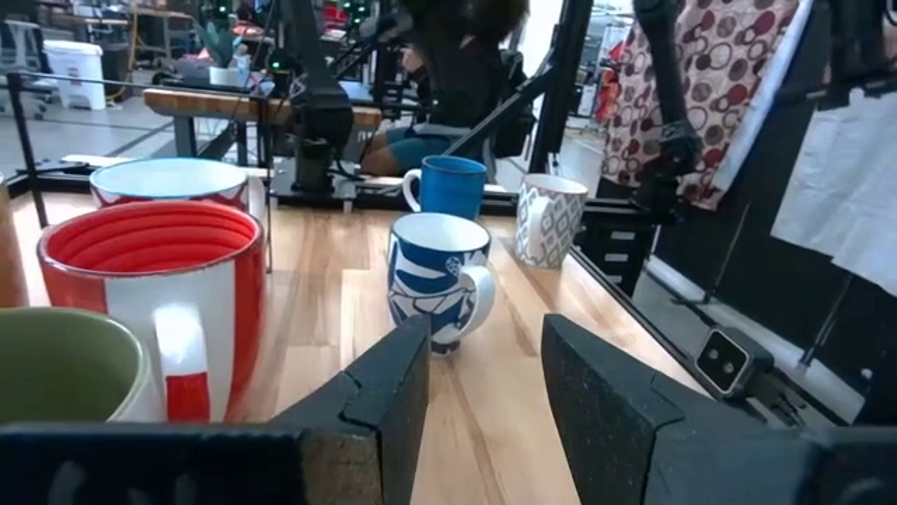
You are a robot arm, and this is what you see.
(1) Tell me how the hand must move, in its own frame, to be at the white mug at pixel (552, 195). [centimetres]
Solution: The hand-frame displacement from the fingertips to the white mug at pixel (552, 195) is 10.7 cm right, 6.0 cm down and 43.0 cm forward.
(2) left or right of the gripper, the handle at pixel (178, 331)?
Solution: Relative to the end effector, the handle at pixel (178, 331) falls on the left.
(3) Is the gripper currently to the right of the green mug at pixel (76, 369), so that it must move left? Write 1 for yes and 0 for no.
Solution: 1
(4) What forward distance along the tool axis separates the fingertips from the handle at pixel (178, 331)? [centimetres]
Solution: In the gripper's forward direction, the gap from the tips to the handle at pixel (178, 331) measures 5.4 cm.
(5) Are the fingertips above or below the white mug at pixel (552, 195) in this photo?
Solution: The fingertips appear below the white mug at pixel (552, 195) in the photo.
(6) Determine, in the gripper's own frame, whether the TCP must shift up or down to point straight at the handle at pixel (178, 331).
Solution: In the end effector's frame, the vertical direction toward the handle at pixel (178, 331) is down.
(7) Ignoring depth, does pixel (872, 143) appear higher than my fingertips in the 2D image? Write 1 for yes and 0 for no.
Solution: 1.
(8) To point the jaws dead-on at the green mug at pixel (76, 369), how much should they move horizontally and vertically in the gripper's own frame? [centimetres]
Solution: The sideways and vertical offset from the gripper's axis to the green mug at pixel (76, 369) is 15.2 cm left and 4.3 cm down.
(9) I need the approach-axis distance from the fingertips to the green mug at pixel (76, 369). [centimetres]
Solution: Moving straight along its axis, the tool tip reaches the level of the green mug at pixel (76, 369) after 4.8 cm.
